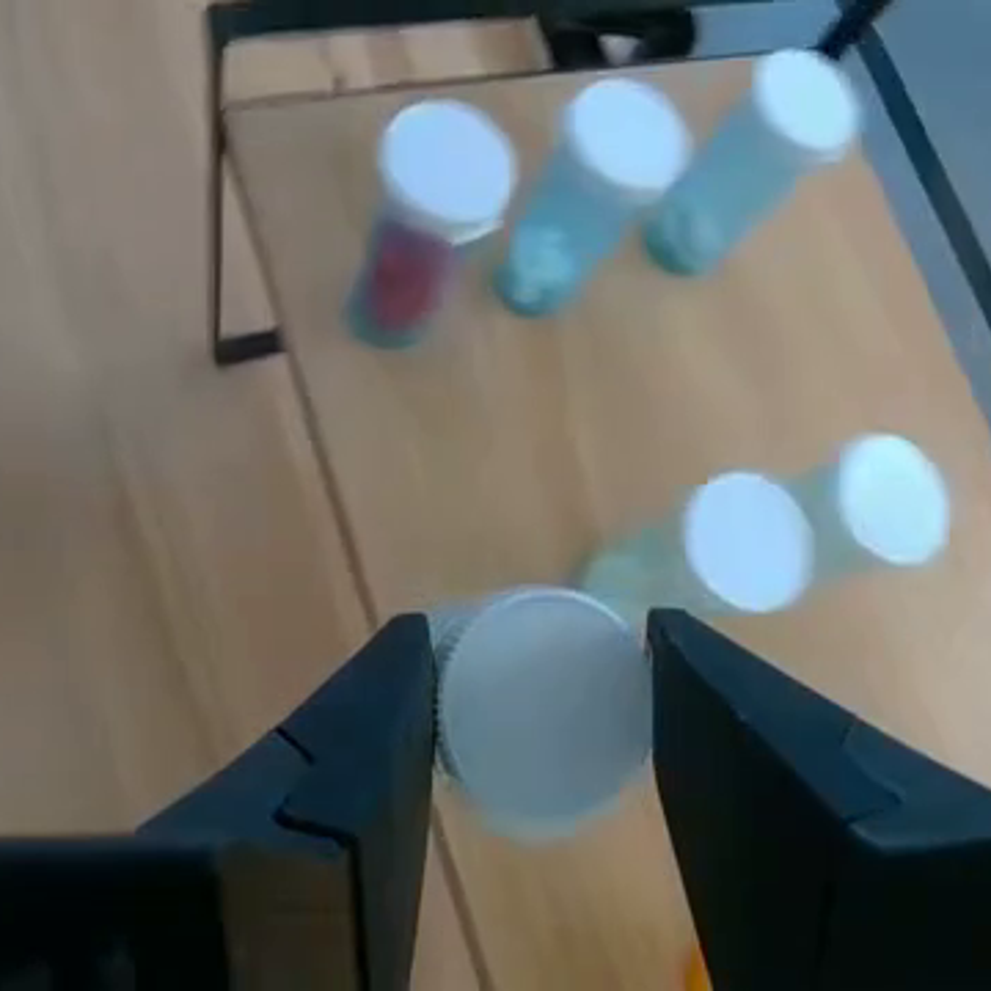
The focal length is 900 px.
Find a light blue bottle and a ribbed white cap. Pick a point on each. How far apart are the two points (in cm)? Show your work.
Light blue bottle: at (617, 163), depth ≈ 18.1 cm
Ribbed white cap: at (543, 670), depth ≈ 10.0 cm
Offset in the image plane ≈ 9.0 cm
Depth offset = 18.1 − 10.0 = 8.1 cm
Distance = √(offset in the image plane² + depth offset²) = √(9.0² + 8.1²) = 12.1 cm
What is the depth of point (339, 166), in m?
0.231
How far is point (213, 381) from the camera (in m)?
0.359
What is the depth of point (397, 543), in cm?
20.9
